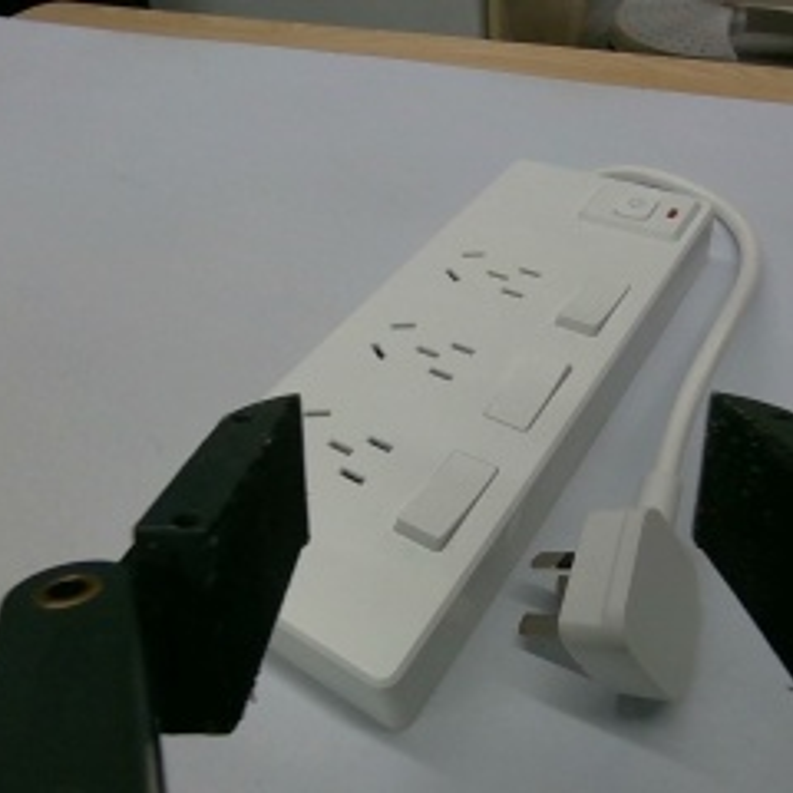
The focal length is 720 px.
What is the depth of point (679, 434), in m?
0.189
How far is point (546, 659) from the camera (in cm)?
17.8
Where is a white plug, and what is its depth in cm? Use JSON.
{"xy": [626, 626], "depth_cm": 14.7}
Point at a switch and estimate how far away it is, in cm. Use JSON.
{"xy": [431, 520], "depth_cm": 17.7}
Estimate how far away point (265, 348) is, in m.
0.269
